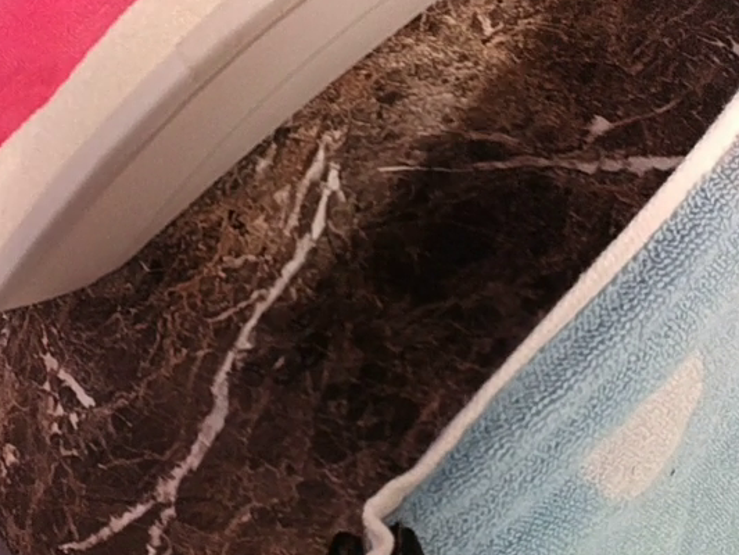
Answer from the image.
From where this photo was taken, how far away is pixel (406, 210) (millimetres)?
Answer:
about 157 mm
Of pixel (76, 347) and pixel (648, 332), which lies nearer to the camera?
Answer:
pixel (648, 332)
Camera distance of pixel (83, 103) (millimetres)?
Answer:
about 118 mm
